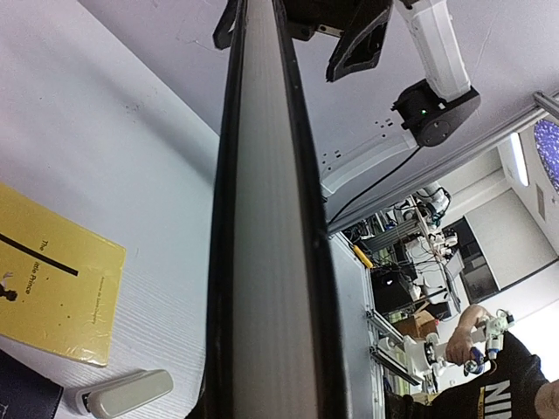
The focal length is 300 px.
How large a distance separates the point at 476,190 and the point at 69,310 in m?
6.165

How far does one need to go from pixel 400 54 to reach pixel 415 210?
2.545 meters

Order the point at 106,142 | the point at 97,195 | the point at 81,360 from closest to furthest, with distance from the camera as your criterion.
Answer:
the point at 81,360 → the point at 97,195 → the point at 106,142

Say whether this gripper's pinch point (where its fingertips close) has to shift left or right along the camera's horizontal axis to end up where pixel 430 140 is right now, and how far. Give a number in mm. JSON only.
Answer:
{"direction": "right", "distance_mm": 250}

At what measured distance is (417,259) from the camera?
290.1 centimetres

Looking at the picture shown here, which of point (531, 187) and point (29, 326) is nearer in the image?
point (29, 326)

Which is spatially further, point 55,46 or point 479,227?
point 479,227

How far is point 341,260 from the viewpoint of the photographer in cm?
85.4

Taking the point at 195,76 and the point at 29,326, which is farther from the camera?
the point at 195,76

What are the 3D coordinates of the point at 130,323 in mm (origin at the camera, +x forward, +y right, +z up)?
(305, -167, -141)

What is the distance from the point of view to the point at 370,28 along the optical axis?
0.190 metres

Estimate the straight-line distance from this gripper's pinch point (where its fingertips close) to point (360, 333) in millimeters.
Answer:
741

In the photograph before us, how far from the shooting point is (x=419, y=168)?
28.28 inches

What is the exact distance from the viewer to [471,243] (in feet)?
14.689

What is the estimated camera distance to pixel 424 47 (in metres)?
0.314

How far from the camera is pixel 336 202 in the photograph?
2.667 ft

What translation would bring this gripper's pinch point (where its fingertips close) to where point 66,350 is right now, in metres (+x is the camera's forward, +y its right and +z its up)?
(0.128, -0.204, -0.093)

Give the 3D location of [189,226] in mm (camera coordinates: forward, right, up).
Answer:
(463, -133, -36)

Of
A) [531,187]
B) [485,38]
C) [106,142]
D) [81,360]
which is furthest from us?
[531,187]

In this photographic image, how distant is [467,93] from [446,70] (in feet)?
0.196

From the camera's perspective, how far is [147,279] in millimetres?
355

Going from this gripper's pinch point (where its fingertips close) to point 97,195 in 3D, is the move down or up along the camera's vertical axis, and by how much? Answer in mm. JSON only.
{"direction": "up", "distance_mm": 63}

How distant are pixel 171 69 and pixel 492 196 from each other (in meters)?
5.891

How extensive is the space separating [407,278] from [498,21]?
109.49 inches

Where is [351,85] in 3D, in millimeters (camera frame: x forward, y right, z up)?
(599, 174, 260)

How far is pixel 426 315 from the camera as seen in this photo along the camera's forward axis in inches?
114.22

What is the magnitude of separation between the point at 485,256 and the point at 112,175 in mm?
5527
